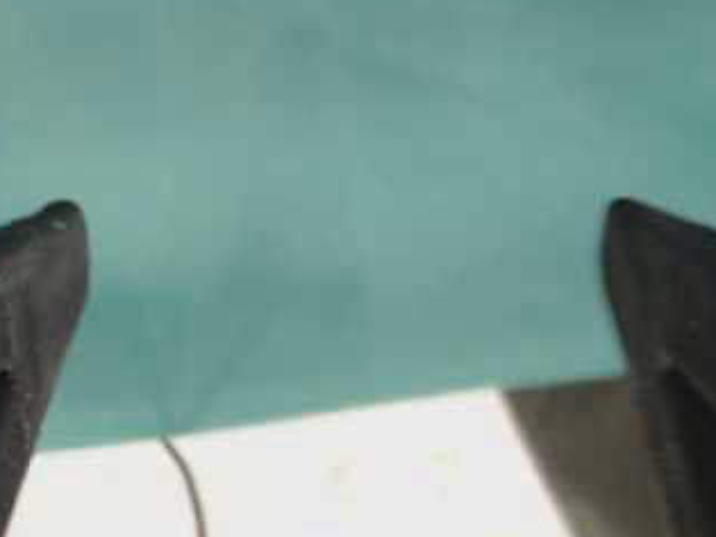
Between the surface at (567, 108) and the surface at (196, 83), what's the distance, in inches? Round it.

Around 4 in

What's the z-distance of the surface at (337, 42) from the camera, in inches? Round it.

Around 16 in

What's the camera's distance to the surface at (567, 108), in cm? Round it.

Around 42 cm

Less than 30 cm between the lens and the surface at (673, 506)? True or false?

True

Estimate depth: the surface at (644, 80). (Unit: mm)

Around 419 mm

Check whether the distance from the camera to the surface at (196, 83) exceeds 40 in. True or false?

False

